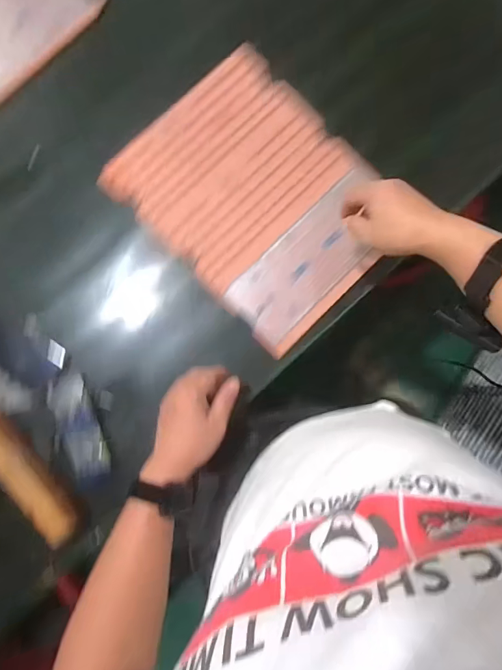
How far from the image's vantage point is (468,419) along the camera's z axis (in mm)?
1031

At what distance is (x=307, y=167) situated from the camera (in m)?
0.614

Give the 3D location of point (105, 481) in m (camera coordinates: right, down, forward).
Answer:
(-0.198, 0.199, 0.560)

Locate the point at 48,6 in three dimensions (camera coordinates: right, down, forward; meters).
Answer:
(-0.300, -0.487, 0.612)

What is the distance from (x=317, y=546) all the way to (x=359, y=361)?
103.5cm

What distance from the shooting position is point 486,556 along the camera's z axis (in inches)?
8.81

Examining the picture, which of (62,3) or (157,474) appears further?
(62,3)

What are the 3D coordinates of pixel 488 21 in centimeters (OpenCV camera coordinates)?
(50.4, -66.5, 87.6)

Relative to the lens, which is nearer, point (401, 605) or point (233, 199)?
point (401, 605)

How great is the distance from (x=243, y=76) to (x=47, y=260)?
0.401m

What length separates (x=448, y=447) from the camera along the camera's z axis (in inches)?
15.10

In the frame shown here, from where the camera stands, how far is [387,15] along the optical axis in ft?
3.211

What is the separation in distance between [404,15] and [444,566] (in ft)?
3.839

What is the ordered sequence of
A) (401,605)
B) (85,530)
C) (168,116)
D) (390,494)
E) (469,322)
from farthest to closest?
1. (168,116)
2. (85,530)
3. (469,322)
4. (390,494)
5. (401,605)

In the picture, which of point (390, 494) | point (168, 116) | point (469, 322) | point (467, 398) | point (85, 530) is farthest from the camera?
point (467, 398)

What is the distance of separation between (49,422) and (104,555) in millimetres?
245

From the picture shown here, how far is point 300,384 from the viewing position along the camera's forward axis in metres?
1.259

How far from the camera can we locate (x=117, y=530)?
0.397 m

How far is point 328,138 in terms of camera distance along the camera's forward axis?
615mm

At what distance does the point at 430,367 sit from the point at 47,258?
1.025 metres

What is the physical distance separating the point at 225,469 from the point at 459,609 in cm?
33.0

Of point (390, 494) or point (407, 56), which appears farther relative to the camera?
point (407, 56)

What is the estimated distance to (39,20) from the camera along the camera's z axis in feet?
2.023
